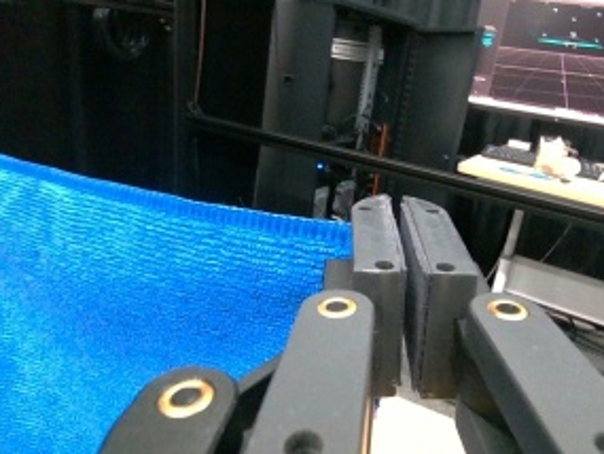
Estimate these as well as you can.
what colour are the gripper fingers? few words dark grey
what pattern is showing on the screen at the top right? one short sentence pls It shows a grid of lines on a dark background.
How far into the scene is the surface at column 47, row 41, counting from the camera? Reply in plain English. 1.25 m, roughly.
Is the distance from the camera to the surface at column 454, row 81 smaller than the distance from the camera to the surface at column 316, row 213? Yes
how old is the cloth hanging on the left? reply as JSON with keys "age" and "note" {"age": null, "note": "can't tell the cloth's age from a photo"}
From the camera, how far is the black bar at column 545, row 206? Reply in plain English. About 0.93 m.
Along the viewing direction, how far away is the surface at column 437, row 312? Reply in plain English. 0.08 m.
